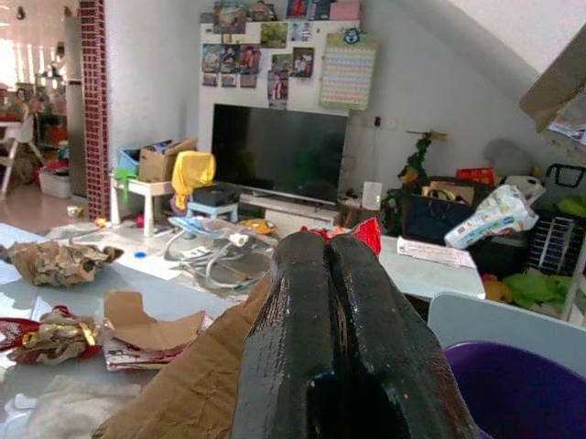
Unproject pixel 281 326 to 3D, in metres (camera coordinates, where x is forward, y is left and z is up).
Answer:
(0.060, 0.002, -0.018)

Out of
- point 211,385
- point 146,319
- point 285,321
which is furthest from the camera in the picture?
point 146,319

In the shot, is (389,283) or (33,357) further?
(33,357)

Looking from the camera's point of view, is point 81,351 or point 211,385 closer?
point 211,385

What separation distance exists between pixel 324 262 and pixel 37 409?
0.315 meters

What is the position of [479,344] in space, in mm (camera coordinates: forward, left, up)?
(658, -328, -228)

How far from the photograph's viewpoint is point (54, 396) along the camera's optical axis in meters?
0.294

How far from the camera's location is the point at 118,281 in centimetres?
49.3

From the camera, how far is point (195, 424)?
9.2 cm

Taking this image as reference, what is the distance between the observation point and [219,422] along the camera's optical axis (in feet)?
0.305

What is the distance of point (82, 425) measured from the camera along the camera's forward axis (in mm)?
261

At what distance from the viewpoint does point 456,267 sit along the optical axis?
4.474ft

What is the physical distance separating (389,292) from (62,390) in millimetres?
336

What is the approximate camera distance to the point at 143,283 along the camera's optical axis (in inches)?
19.53

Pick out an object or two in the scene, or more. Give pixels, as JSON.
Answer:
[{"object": "TV", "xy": [274, 151]}]

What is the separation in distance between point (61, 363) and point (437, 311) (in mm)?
660

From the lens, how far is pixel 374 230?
0.433ft
